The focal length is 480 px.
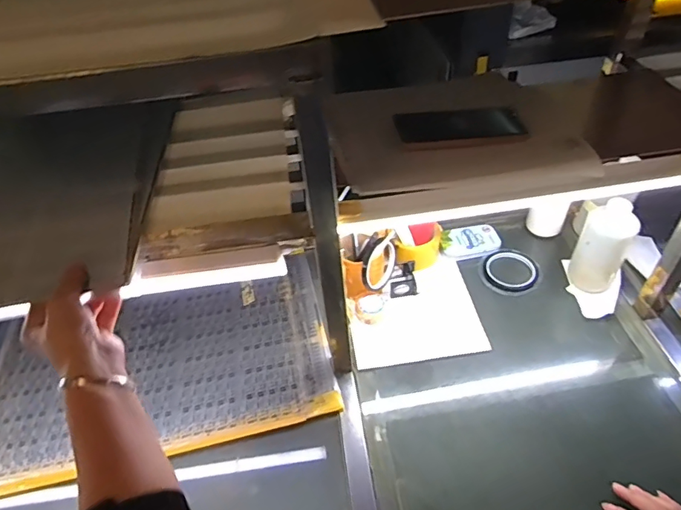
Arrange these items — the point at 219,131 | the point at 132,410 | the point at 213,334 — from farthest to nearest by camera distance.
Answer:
1. the point at 213,334
2. the point at 219,131
3. the point at 132,410

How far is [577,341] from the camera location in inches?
30.88

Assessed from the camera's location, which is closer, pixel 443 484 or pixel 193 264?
pixel 193 264

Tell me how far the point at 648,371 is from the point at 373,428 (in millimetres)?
431

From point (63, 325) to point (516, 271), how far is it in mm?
733

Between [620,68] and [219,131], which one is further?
[620,68]

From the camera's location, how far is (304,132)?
0.438 m

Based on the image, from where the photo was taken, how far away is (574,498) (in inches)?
23.70

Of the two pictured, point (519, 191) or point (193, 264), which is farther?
point (519, 191)

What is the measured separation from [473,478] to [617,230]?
440 mm

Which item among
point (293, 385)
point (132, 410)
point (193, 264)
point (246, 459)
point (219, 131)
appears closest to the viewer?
point (132, 410)

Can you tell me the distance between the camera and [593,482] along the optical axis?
24.45 inches

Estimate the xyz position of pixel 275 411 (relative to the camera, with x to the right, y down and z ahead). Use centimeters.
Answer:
(-9.7, 23.3, 70.8)

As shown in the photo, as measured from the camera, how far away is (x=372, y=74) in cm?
210.7

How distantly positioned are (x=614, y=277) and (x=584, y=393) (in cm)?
25.2

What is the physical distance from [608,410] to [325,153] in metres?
0.572

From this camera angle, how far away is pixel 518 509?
601 millimetres

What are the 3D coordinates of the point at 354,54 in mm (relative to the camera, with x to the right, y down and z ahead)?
(61, -862, 2039)

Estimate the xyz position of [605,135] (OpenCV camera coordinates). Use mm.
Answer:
(457, -206, 822)

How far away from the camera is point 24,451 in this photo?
0.694 meters

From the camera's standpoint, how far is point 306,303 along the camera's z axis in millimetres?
848

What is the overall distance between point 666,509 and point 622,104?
59.3 cm

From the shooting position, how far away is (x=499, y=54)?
1793 mm
